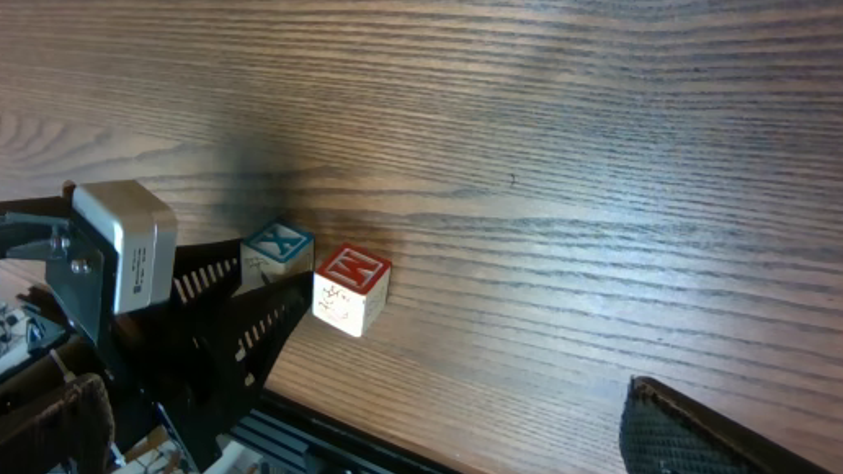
What's the camera depth reading for the pretzel-marked block at pixel (278, 247)? Tell me briefly.
Answer: It's 29.0 cm away.
Which side would I find the pretzel-marked block at pixel (278, 247) on relative to my fingers, left or right? Tell me briefly.
Answer: Left for the pretzel-marked block at pixel (278, 247).
Measure the gap from the fingertips to the red-faced cube at pixel (352, 278). Tell me briefly.
Answer: Close to 16.9 cm.
